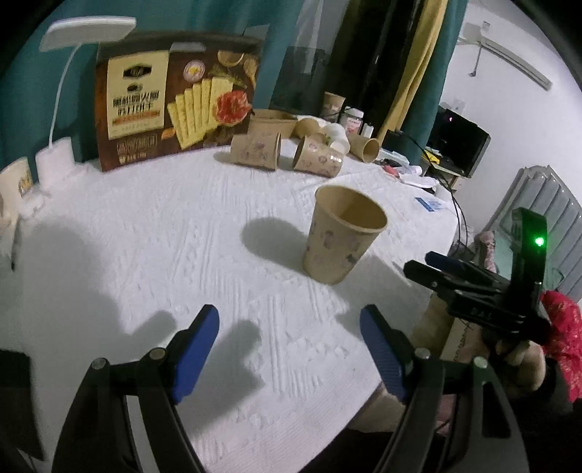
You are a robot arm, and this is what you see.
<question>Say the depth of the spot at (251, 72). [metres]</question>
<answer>The spot at (251, 72) sits about 0.354 metres away.</answer>
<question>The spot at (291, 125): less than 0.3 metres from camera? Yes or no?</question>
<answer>No.</answer>
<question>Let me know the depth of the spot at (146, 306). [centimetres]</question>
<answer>Estimated at 16.6 centimetres.</answer>
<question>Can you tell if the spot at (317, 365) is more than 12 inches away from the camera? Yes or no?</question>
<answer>No.</answer>
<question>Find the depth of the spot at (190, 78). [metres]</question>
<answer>Its depth is about 0.289 metres.</answer>
